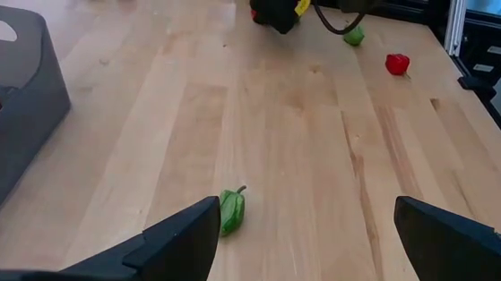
**Question:** How far must the fingertips go to be at the grey bin at [25, 106]?
**Answer:** about 9.8 inches

